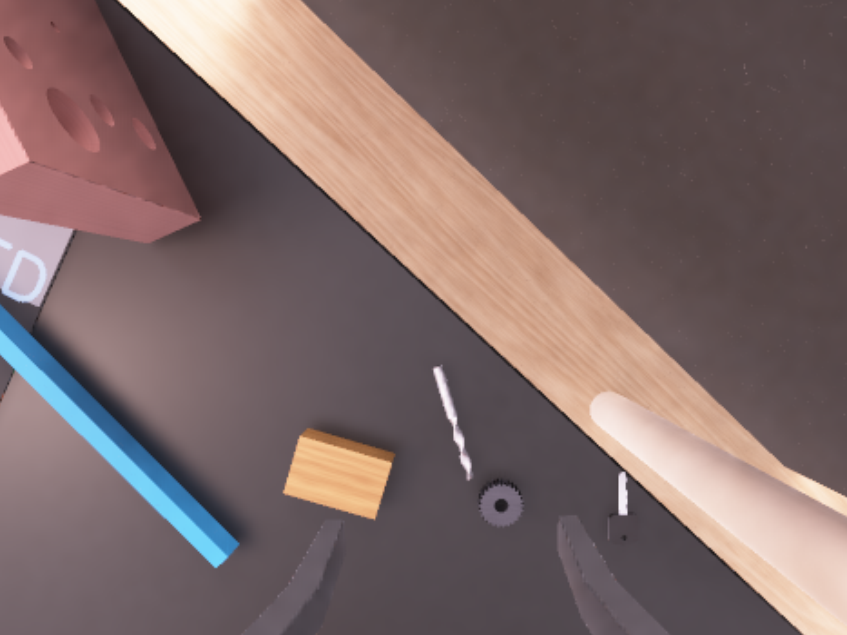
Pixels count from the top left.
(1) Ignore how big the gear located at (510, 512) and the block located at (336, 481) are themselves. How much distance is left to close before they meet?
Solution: roughly 6.3 cm
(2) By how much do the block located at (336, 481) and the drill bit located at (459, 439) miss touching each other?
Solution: roughly 4.1 cm
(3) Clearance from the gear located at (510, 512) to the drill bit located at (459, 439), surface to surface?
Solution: roughly 0.9 cm
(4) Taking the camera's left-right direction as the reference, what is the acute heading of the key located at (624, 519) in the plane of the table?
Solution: roughly 87 degrees
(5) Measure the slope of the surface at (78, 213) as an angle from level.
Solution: roughly 90 degrees
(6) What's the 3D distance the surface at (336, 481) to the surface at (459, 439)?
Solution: roughly 8.4 cm
